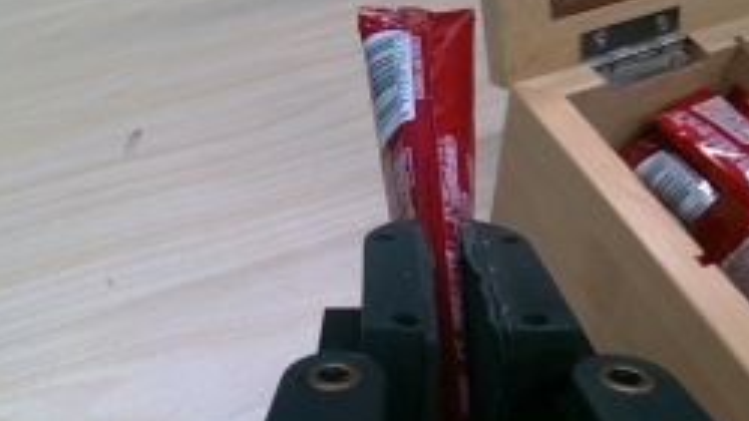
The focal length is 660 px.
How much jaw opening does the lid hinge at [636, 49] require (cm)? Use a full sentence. To grasp the lid hinge at [636, 49], the gripper must open about 1.8cm.
